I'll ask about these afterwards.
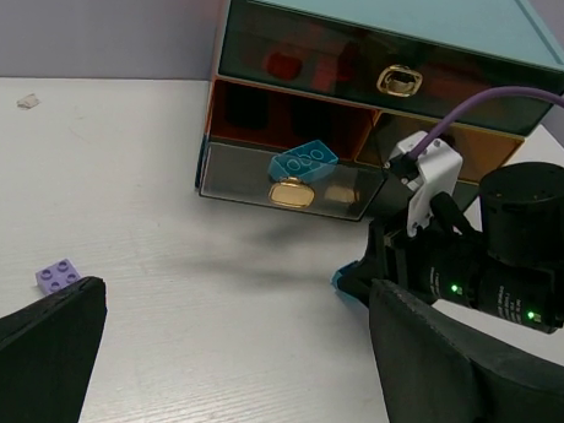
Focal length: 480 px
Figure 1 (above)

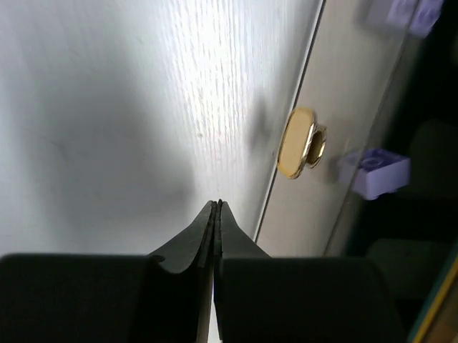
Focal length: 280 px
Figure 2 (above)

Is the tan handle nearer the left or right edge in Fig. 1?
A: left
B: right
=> B: right
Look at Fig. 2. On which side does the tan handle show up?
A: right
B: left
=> A: right
